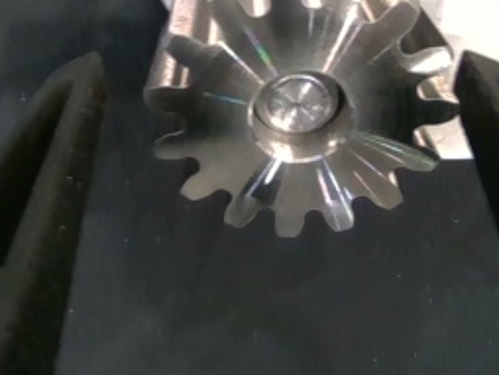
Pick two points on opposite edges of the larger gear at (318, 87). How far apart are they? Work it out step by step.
Physical size ≈ 4.6 cm
Opposite edges: (163, 38), (428, 123)
Size in pixels = √((428 − 163)² + (123 − 38)²) = 278 px
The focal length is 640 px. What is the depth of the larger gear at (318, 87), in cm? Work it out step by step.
Distance from the camera = focal length × physical size / size in pixels = 640 × 4.6 / 278 = 10.6 cm
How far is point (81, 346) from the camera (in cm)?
18.9
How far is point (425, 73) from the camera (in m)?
0.102
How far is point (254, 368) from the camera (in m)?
0.192
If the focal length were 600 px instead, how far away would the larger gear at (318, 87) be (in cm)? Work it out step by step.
Distance from the camera = focal length × physical size / size in pixels = 600 × 4.6 / 278 = 9.9 cm
